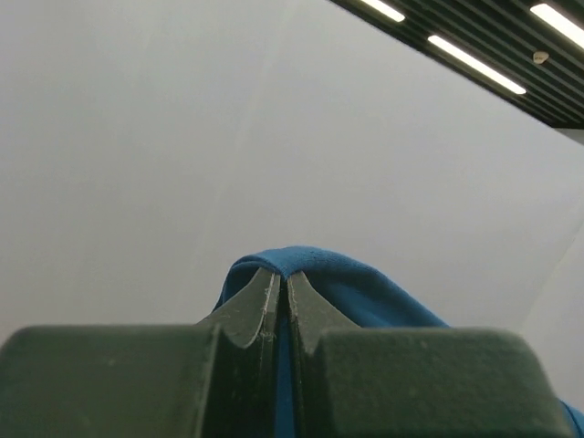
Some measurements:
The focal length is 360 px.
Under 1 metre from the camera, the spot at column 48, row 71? yep
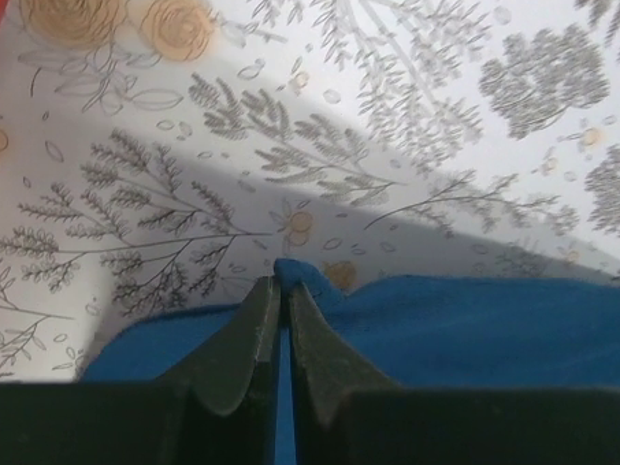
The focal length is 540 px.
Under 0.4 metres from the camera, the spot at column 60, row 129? yep
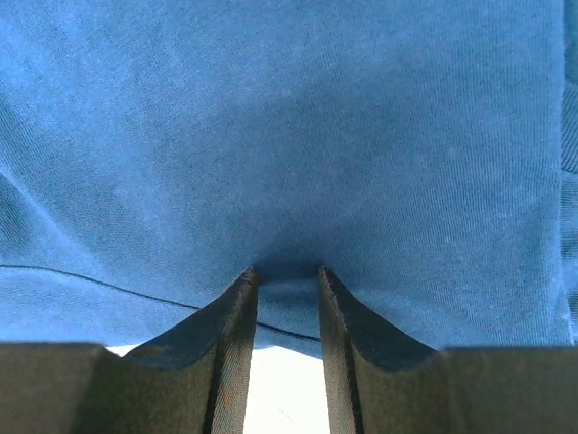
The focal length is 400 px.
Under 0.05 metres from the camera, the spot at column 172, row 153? nope
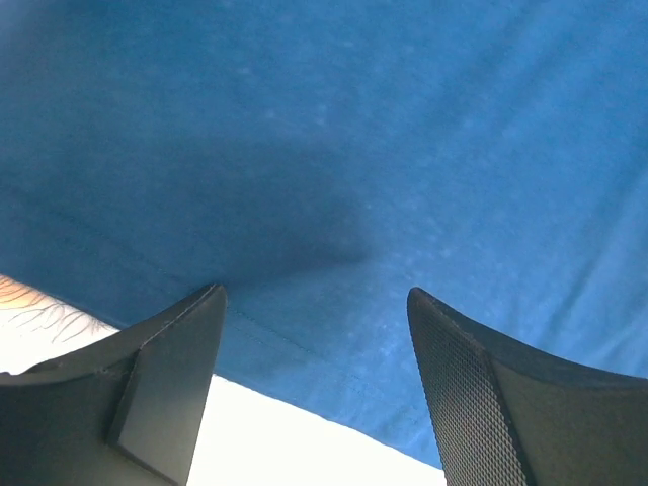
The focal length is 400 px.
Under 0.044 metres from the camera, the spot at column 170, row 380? nope
